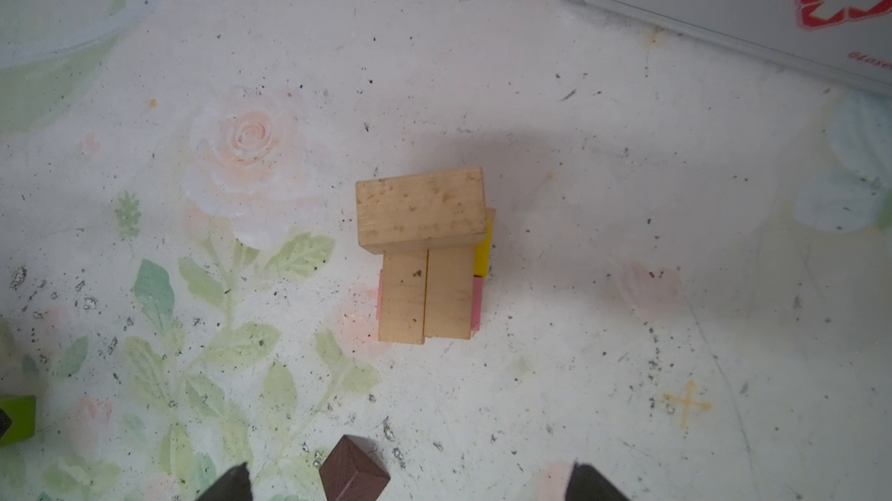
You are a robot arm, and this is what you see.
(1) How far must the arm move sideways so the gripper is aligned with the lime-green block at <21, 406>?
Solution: left: 29.3 centimeters
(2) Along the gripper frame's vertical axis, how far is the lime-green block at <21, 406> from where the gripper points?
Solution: down: 11.2 centimeters
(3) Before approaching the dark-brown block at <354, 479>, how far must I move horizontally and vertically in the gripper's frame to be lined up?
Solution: left: 3.2 centimeters, down: 10.8 centimeters
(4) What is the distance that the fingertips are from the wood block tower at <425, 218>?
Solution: 10.3 centimeters
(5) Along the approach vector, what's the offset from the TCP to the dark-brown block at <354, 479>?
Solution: 8.1 centimeters
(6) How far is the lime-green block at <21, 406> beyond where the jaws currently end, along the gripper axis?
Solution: 14.4 centimeters
